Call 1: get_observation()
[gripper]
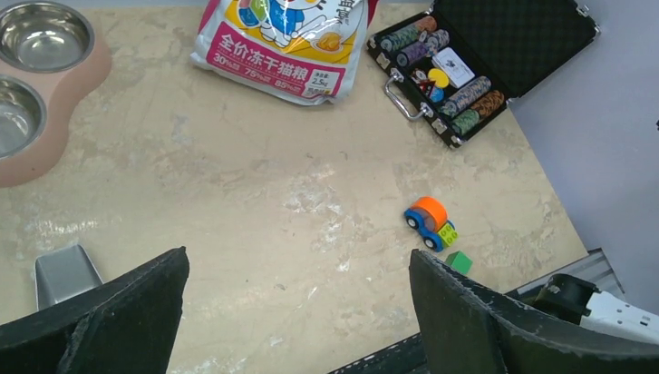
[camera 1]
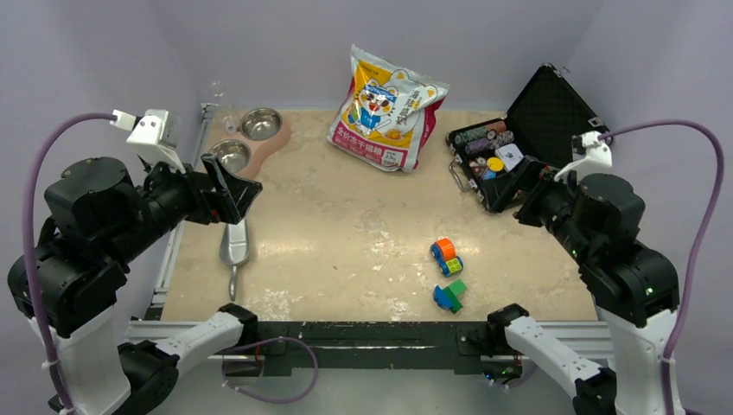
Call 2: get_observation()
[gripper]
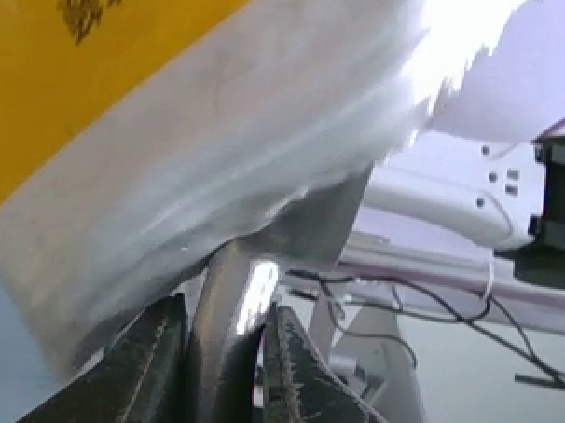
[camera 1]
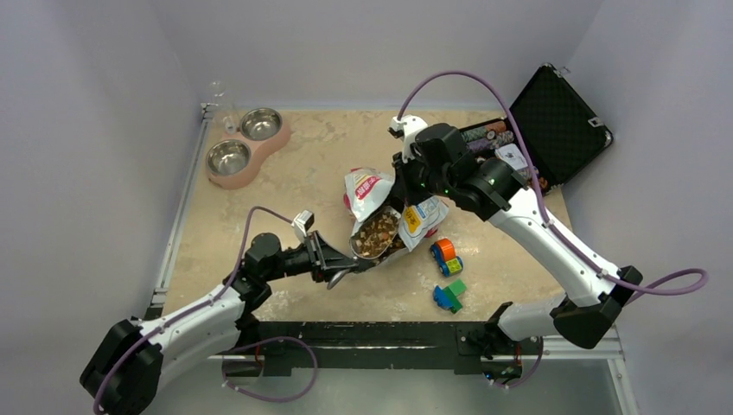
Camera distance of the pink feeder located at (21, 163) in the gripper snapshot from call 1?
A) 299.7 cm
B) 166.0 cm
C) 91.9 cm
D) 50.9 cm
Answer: D
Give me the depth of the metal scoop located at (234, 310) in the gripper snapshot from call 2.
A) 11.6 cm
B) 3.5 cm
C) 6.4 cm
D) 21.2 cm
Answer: A
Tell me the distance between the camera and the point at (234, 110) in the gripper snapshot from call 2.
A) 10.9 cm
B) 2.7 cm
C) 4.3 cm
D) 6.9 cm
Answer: A
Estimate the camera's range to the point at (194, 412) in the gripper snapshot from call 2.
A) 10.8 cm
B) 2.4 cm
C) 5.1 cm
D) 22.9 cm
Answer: A
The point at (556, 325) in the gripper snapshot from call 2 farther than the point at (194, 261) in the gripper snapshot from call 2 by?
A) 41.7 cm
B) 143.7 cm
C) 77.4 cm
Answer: C
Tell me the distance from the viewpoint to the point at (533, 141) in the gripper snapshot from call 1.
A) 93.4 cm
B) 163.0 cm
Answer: A
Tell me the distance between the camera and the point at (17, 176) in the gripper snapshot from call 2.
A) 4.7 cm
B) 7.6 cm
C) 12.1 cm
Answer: C
